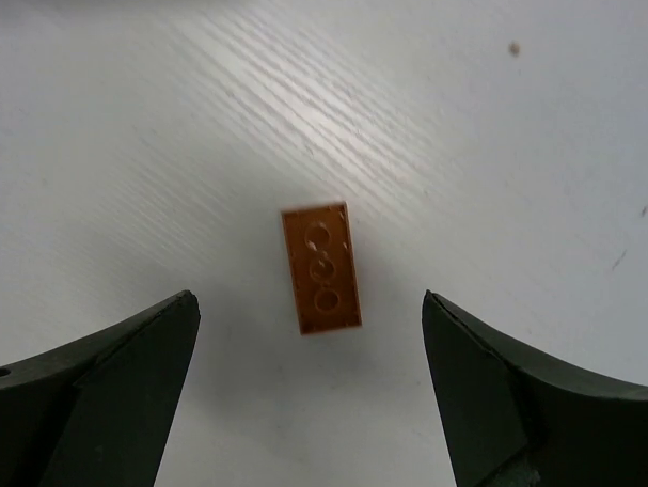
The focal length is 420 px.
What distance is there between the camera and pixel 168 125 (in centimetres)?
20.3

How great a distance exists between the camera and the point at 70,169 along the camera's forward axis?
0.204 meters

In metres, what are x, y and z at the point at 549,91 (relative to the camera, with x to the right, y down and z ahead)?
(0.114, -0.077, 0.210)

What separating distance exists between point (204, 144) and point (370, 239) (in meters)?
0.096

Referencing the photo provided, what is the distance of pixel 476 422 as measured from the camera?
97 mm

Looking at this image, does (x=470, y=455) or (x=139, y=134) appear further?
(x=139, y=134)

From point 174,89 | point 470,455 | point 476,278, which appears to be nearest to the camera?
point 470,455

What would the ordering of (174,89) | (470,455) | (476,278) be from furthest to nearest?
(476,278), (174,89), (470,455)

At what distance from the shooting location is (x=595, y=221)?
0.732ft

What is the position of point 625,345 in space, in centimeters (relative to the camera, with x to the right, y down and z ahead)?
(17.4, 5.9, 23.7)

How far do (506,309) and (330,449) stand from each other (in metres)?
0.128

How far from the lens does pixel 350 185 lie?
8.37 inches

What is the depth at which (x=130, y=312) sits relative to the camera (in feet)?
0.712

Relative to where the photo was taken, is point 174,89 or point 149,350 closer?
point 149,350

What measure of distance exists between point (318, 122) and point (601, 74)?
145 mm

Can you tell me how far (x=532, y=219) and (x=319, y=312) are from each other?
0.403 feet

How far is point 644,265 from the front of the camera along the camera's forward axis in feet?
0.751

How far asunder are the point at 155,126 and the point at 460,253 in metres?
0.167

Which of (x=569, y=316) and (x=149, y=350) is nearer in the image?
(x=149, y=350)

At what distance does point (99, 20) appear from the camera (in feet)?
0.635

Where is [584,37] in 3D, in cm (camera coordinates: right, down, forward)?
(12.9, -10.2, 20.7)

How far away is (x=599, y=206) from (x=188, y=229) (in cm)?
21.7

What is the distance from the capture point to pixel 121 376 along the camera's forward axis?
93 millimetres
